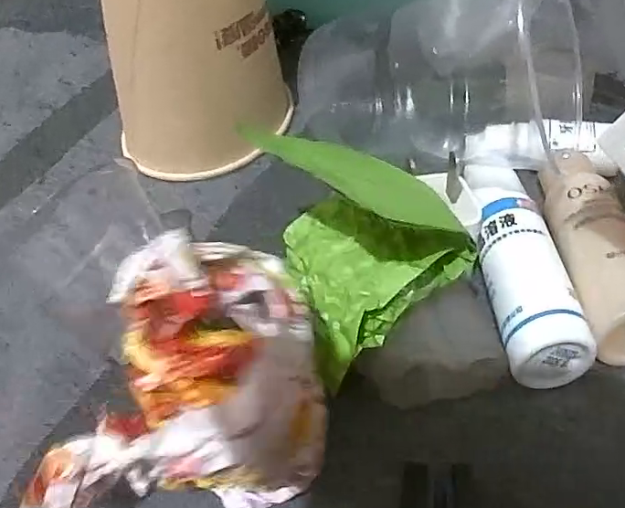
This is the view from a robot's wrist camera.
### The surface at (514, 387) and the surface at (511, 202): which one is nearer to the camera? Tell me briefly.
The surface at (514, 387) is the nearer one.

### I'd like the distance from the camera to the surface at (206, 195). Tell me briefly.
20.1 centimeters, roughly.

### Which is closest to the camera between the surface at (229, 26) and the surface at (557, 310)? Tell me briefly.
The surface at (557, 310) is in front.

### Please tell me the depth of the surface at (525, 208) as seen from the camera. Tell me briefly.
The depth is 16.4 centimeters.

